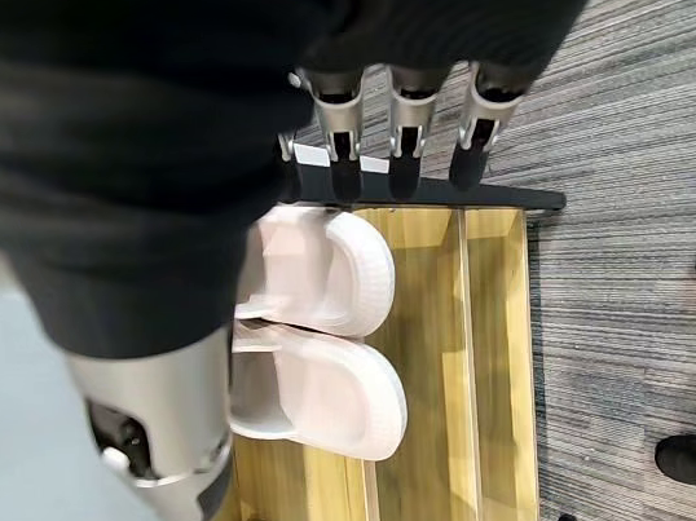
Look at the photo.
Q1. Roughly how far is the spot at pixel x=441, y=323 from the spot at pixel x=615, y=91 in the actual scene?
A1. ~40.2 cm.

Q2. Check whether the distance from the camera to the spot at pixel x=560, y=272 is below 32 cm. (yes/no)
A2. No.

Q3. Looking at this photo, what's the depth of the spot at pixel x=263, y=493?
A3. ~40.0 cm.

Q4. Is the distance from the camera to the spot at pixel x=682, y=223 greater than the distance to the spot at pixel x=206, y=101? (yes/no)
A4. Yes.

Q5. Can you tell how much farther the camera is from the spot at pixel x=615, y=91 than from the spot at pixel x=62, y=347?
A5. ~51.3 cm.

